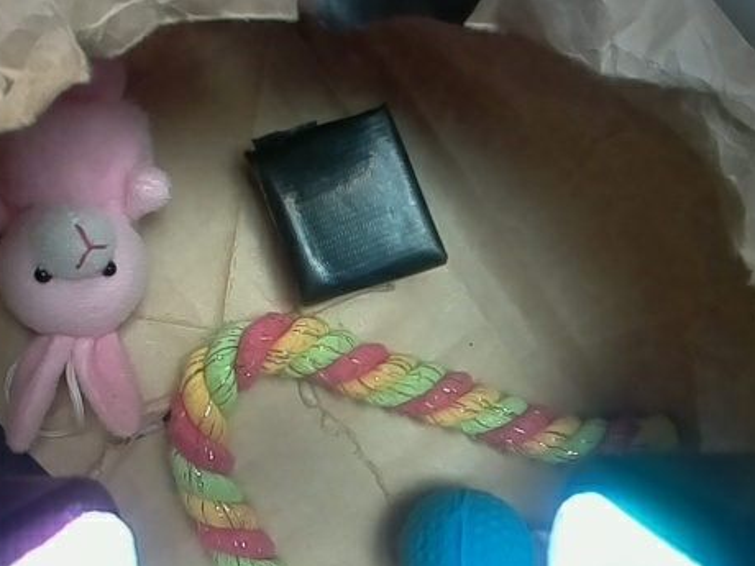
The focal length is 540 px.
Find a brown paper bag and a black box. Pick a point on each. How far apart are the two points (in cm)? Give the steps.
Brown paper bag: at (606, 246), depth ≈ 15.9 cm
Black box: at (347, 200), depth ≈ 15.1 cm
Offset across the image ≈ 7.9 cm
Depth offset = 15.9 - 15.1 = 0.8 cm
Straight-line distance = √(offset across the image² + depth offset²) = √(7.9² + 0.8²) = 7.9 cm
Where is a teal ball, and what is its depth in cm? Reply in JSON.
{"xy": [471, 558], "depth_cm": 15.3}
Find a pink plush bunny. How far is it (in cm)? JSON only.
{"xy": [73, 264], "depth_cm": 12.6}
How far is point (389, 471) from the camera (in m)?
0.179
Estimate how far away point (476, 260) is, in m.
0.182
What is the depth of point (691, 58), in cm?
8.9
